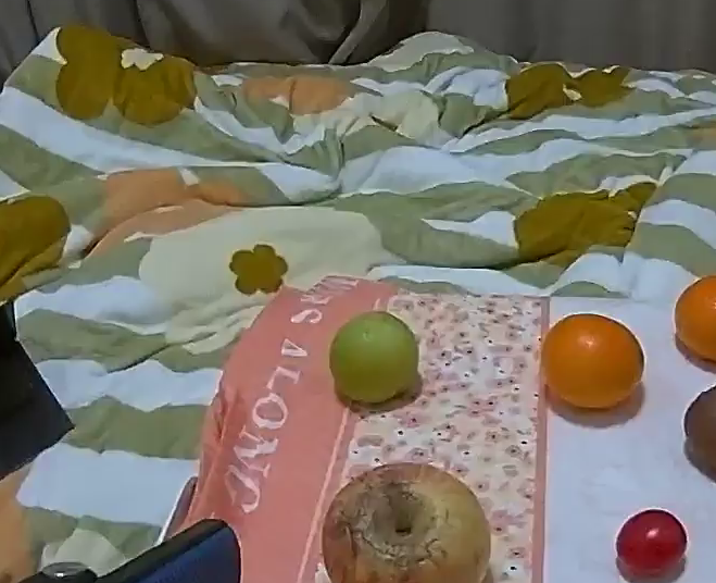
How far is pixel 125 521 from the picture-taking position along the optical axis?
0.66 m

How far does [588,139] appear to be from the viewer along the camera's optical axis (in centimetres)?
116.5

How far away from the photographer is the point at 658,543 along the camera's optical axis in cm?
33.8

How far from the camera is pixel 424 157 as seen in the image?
1092 millimetres

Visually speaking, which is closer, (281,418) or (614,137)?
(281,418)

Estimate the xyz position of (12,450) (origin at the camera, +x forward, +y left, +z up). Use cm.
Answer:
(76.6, 35.7, -15.3)

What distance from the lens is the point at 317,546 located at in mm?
391

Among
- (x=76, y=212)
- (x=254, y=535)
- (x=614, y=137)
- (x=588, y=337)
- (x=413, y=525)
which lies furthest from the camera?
(x=614, y=137)

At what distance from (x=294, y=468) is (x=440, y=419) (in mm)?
87

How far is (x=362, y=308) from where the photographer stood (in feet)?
1.81

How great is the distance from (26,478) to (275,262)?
366mm

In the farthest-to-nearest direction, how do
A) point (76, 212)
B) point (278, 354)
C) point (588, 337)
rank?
1. point (76, 212)
2. point (278, 354)
3. point (588, 337)

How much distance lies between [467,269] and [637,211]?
235 millimetres

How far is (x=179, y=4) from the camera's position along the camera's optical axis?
1485mm

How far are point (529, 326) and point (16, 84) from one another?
99.8 centimetres

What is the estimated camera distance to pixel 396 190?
42.36 inches

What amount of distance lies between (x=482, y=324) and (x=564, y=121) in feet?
2.61

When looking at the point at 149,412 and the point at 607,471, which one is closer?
the point at 607,471

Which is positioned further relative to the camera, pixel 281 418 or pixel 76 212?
pixel 76 212

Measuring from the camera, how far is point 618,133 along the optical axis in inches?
46.09

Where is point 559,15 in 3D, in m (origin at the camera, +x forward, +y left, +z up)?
(1.534, -0.386, 0.558)

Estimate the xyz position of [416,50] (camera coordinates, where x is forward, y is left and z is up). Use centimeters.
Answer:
(145.4, -9.8, 44.3)

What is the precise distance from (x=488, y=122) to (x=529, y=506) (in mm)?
951
